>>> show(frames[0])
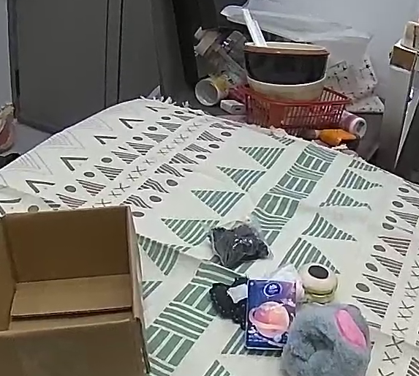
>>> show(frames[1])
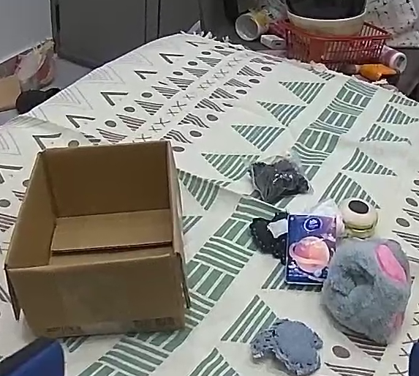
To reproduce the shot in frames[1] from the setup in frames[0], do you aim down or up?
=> down
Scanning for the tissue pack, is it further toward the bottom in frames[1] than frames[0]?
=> no
